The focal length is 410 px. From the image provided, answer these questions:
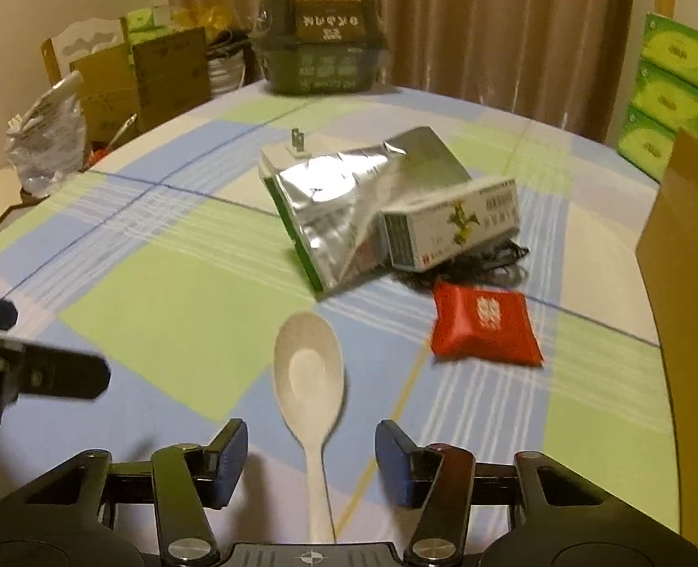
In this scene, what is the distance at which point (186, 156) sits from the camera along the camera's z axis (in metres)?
0.42

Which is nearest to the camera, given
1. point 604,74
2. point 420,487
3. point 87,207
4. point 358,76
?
point 420,487

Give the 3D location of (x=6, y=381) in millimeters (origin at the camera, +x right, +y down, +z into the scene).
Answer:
(-101, 26, 91)

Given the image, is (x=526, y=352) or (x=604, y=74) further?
(x=604, y=74)

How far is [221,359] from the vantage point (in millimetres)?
212

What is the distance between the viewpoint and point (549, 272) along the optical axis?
288mm

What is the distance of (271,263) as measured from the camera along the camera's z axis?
0.915ft

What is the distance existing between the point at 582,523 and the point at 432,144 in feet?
0.99

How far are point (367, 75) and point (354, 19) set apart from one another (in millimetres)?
99

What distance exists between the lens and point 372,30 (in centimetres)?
54.3

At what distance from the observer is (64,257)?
0.916ft

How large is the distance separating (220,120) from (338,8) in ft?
0.78

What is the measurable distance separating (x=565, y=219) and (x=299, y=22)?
43.0cm

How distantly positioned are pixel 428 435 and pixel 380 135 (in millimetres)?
376

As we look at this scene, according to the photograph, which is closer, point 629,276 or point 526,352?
point 526,352

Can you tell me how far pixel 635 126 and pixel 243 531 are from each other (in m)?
0.68

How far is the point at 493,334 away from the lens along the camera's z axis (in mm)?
218

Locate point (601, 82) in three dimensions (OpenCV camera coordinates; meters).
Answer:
(0.856, -0.696, 1.103)

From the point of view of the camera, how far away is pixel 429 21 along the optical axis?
48.29 inches

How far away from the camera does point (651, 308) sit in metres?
0.27

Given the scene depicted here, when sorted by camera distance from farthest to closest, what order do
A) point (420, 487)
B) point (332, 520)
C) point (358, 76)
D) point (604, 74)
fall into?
point (604, 74), point (358, 76), point (332, 520), point (420, 487)

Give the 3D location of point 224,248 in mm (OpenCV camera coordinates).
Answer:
(-89, -26, 291)

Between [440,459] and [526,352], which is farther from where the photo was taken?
[526,352]
